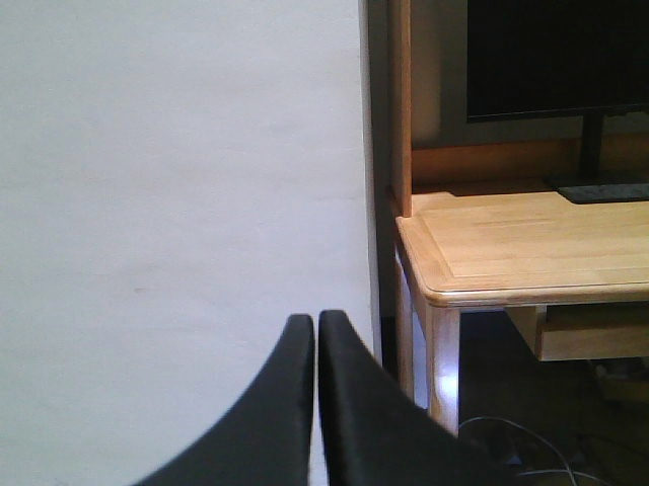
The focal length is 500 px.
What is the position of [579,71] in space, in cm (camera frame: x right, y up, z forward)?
(45.3, 25.9, 87.1)

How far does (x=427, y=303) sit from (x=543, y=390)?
106.9cm

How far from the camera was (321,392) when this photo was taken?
109 millimetres

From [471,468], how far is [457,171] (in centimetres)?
106.1

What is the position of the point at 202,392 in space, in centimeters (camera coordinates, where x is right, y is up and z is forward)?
(-23.0, -34.8, 103.2)

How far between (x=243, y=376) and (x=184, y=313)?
17.8 cm

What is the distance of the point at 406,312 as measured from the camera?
1141mm

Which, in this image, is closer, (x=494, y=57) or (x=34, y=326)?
(x=494, y=57)

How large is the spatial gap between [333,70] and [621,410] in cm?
124.5

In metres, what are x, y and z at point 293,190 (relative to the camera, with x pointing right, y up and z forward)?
(-0.037, 0.054, 0.882)

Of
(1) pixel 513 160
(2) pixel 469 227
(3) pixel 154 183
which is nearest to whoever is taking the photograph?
(2) pixel 469 227

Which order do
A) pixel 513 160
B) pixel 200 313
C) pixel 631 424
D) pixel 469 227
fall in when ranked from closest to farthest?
pixel 469 227 → pixel 200 313 → pixel 513 160 → pixel 631 424

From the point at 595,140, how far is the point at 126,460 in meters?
1.175

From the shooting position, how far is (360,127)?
2.775 ft

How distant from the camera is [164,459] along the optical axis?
1.097 m

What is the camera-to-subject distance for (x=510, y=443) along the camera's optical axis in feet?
4.281

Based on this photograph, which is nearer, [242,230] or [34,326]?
[242,230]

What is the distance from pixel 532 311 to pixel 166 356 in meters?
0.690

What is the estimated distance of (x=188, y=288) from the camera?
3.123ft

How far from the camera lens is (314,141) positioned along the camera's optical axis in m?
0.853

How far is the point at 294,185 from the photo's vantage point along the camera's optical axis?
34.59 inches

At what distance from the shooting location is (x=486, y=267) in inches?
26.53
